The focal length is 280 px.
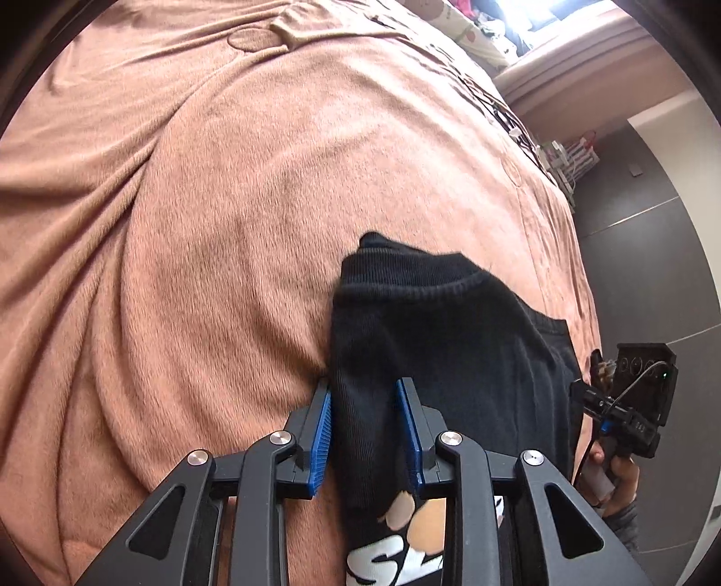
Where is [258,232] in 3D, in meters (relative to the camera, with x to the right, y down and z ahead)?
(-0.047, -0.035, 0.113)

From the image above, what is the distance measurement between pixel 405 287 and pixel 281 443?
84 millimetres

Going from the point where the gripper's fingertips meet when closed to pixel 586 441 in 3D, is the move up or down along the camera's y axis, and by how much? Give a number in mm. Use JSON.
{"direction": "down", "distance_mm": 171}

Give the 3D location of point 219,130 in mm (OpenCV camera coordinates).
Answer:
(-81, -101, 113)

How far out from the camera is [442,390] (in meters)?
0.132

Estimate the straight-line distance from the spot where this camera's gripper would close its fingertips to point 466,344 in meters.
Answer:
0.061

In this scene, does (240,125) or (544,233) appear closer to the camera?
(240,125)

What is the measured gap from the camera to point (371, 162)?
171 millimetres

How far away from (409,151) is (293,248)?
149mm

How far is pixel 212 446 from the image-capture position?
0.261ft

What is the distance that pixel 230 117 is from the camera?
4.66 inches

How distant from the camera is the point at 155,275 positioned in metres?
0.083

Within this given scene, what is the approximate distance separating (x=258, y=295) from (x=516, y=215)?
32.6 cm

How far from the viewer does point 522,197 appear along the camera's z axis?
0.331 meters

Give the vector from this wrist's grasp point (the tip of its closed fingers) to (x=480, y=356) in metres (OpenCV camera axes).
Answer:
(0.068, -0.009, 0.022)

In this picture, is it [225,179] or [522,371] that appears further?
[522,371]

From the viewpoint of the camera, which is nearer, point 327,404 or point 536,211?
point 327,404

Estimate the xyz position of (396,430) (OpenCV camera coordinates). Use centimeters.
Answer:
(1.3, 5.0, 10.9)

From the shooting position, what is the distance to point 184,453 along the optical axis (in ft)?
0.229

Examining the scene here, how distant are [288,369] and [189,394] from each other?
0.133 ft

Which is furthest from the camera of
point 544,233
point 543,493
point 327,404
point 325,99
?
point 544,233

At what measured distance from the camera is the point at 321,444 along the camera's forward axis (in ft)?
0.262

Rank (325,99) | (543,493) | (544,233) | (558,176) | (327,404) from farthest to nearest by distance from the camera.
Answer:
(558,176)
(544,233)
(325,99)
(327,404)
(543,493)

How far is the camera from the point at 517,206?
31.1 cm

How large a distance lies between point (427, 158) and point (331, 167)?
0.360ft

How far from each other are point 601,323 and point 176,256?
1.654 metres

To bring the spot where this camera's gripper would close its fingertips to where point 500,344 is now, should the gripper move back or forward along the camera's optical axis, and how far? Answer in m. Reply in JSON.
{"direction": "forward", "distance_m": 0.035}
